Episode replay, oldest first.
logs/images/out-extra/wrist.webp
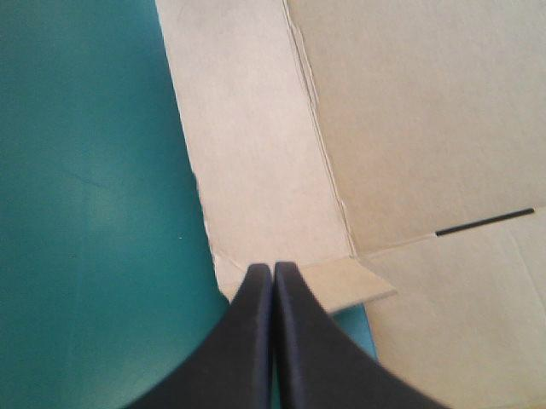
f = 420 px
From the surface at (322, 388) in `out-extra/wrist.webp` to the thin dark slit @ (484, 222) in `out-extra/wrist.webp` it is 281 mm.
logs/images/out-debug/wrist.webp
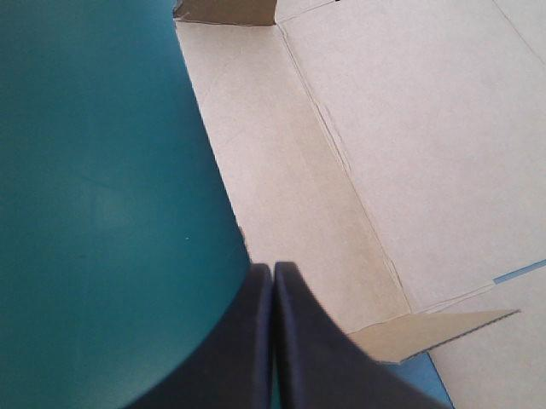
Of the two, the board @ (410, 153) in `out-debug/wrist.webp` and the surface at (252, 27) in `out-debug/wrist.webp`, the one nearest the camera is the board @ (410, 153) in `out-debug/wrist.webp`.
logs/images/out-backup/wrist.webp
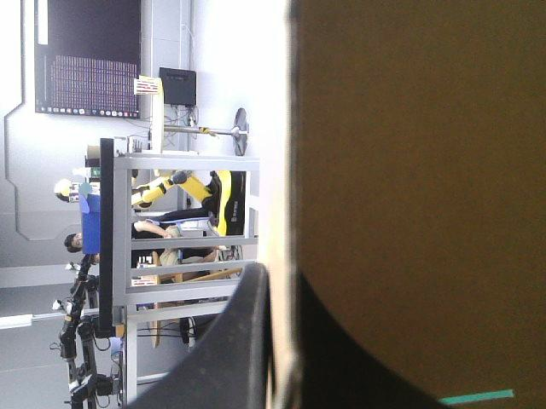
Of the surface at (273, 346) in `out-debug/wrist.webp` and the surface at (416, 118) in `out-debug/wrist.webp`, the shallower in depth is the surface at (273, 346) in `out-debug/wrist.webp`.
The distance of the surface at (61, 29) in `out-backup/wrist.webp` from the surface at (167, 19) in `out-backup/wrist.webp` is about 1270 mm.
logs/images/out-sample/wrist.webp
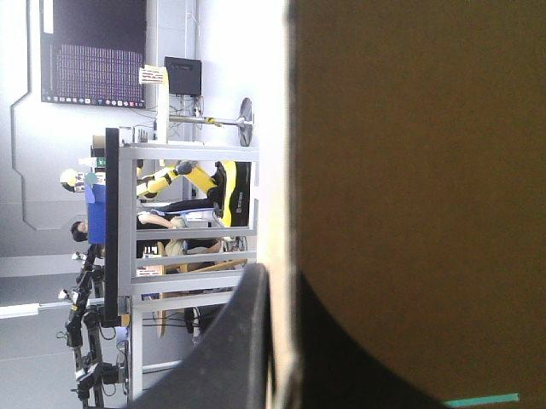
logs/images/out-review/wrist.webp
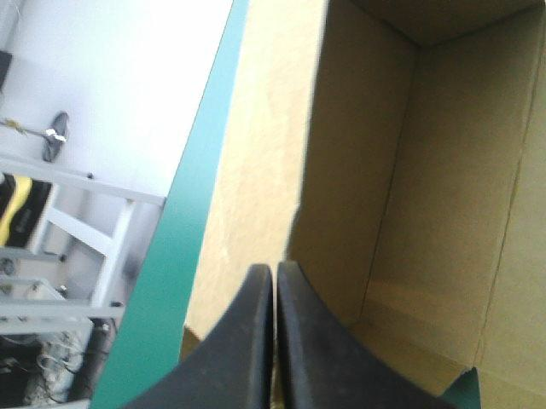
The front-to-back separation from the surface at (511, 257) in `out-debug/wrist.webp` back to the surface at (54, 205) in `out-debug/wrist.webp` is 78 mm.
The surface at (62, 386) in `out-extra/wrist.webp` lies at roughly 306 mm from the camera.
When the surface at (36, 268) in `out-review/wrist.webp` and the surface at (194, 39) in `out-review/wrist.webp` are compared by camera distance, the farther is the surface at (36, 268) in `out-review/wrist.webp`.
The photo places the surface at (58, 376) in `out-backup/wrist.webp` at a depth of 3655 mm.
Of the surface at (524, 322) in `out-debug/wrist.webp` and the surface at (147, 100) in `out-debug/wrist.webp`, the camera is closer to the surface at (524, 322) in `out-debug/wrist.webp`.
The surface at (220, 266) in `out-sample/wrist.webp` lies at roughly 2827 mm from the camera.
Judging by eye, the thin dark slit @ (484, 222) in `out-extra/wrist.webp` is 303 mm from the camera.
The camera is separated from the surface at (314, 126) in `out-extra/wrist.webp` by 352 mm.
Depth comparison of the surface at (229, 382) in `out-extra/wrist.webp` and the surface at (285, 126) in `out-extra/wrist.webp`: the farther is the surface at (285, 126) in `out-extra/wrist.webp`.
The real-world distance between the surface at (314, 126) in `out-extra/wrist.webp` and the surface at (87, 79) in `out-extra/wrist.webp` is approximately 226 mm.
